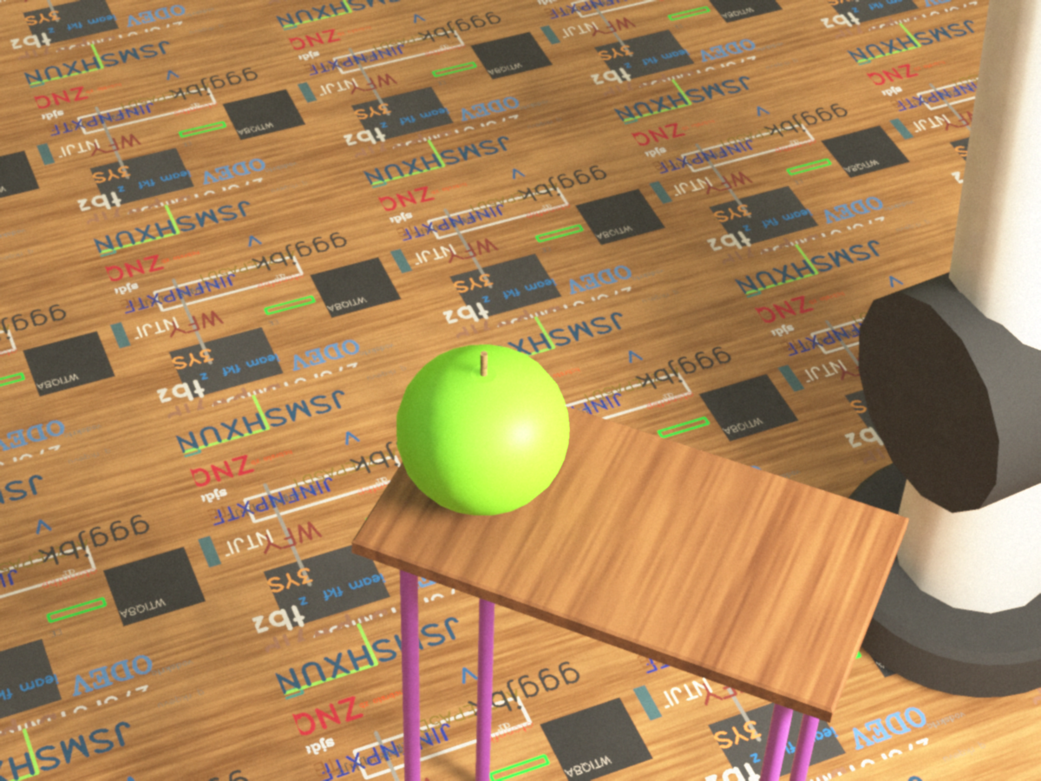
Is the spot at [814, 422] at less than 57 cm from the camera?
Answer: Nope
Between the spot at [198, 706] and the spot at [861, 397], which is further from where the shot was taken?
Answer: Ranking the spot at [861, 397] and the spot at [198, 706] by depth, the farther comes out as the spot at [861, 397].
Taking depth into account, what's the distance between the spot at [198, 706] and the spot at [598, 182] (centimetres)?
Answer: Between the spot at [198, 706] and the spot at [598, 182], the distance is 44.4 cm.
